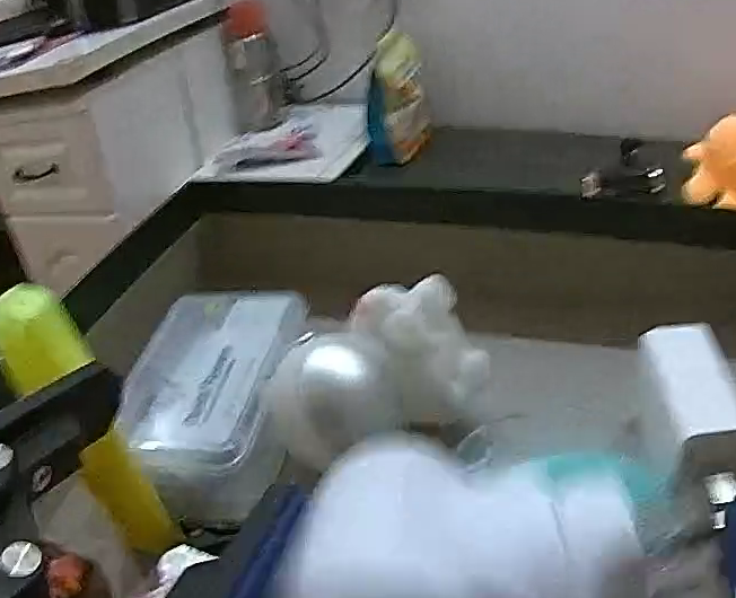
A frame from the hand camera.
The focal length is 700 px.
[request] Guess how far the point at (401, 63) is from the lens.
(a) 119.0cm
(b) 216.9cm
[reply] a
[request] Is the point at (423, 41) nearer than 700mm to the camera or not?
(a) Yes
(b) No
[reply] b
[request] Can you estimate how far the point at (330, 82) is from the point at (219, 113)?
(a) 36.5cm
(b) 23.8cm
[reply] b
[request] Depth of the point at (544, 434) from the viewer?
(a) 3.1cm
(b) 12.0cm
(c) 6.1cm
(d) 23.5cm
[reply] d
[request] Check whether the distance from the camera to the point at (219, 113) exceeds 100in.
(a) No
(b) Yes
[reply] a
